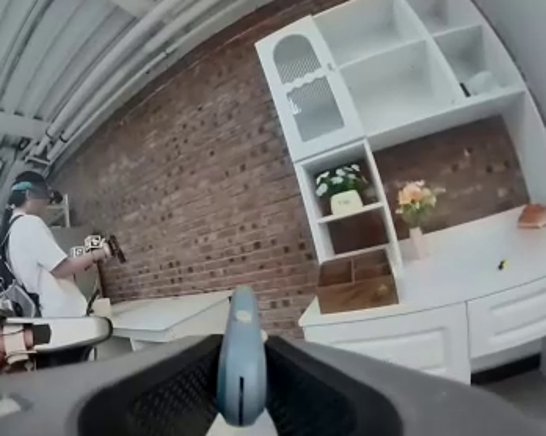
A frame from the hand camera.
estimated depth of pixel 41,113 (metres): 1.85
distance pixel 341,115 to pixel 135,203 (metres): 1.69
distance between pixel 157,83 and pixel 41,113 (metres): 1.67
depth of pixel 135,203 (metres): 1.77
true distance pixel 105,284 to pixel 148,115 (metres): 1.66
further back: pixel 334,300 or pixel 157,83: pixel 157,83
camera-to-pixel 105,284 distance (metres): 1.94
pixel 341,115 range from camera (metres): 0.88
